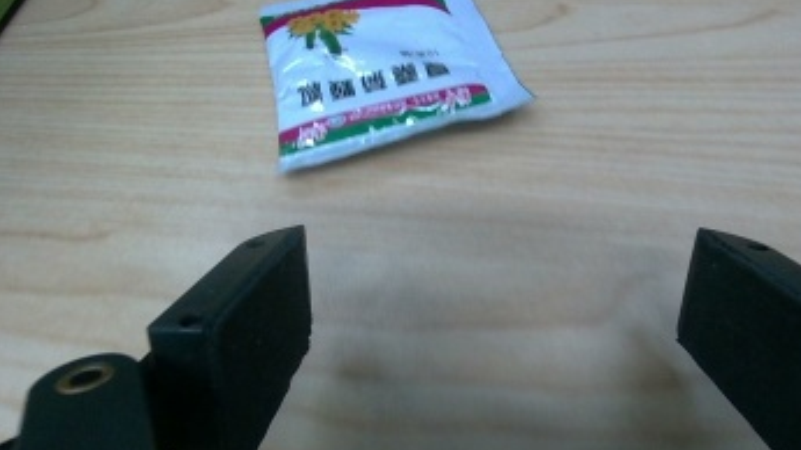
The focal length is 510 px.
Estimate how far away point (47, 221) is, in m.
0.136
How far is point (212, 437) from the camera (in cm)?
6.6
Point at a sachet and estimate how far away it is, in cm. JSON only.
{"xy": [388, 63], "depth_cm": 14.6}
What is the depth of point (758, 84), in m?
0.145
